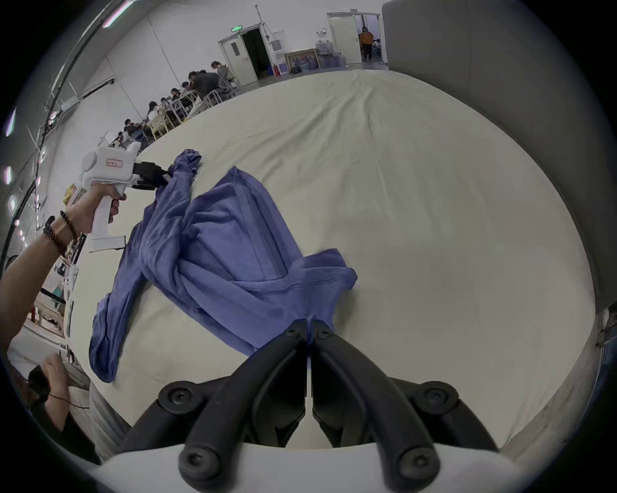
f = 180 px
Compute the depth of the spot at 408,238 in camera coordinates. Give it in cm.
17.4
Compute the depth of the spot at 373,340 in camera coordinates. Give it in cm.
13.7
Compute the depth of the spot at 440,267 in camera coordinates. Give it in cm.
15.2
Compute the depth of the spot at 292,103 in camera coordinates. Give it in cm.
45.6
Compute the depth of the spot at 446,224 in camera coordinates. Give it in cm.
17.1
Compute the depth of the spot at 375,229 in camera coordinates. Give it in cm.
18.8
